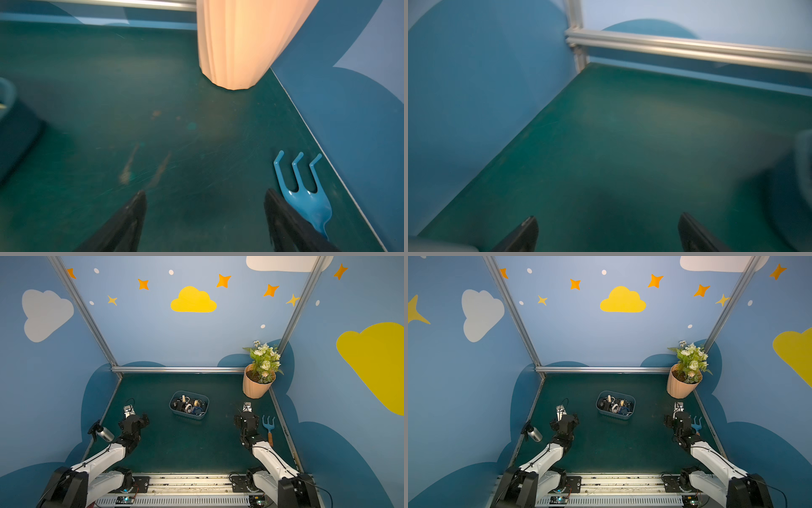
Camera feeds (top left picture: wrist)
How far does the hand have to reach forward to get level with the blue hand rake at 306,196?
88 mm
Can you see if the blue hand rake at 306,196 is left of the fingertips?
No
